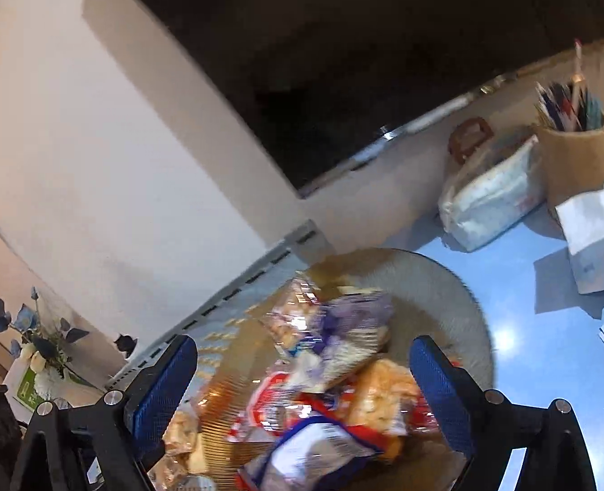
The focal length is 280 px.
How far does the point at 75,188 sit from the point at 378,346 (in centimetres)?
43.4

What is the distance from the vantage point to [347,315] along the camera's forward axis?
17.9 centimetres

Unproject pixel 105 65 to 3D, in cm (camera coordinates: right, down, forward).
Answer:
(-24.3, -23.2, 22.8)

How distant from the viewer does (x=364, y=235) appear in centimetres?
38.6

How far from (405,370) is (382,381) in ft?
0.07

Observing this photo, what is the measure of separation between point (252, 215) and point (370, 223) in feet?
0.52

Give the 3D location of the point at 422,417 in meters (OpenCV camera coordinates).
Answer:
(0.092, 0.128, 0.166)

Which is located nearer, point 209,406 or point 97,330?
point 209,406

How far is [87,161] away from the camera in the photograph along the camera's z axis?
0.942 ft

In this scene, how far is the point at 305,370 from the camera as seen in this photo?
0.19 metres

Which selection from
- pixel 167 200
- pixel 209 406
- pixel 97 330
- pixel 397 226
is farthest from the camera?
pixel 97 330

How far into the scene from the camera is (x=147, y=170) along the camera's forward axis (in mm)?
310

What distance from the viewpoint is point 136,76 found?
24.7 centimetres

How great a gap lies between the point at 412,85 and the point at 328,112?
7.8 cm

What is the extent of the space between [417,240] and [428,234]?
0.02m

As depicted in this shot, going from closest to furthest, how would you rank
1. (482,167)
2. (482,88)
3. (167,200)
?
(482,88)
(482,167)
(167,200)

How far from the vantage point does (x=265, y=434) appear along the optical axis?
0.22m

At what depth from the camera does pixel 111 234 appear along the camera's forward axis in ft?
1.13

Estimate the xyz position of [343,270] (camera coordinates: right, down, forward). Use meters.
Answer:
(0.045, 0.027, 0.295)

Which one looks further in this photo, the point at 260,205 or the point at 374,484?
the point at 260,205

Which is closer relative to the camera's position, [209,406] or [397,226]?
[209,406]

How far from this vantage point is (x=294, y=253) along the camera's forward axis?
33.6 cm

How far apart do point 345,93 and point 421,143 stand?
0.575ft
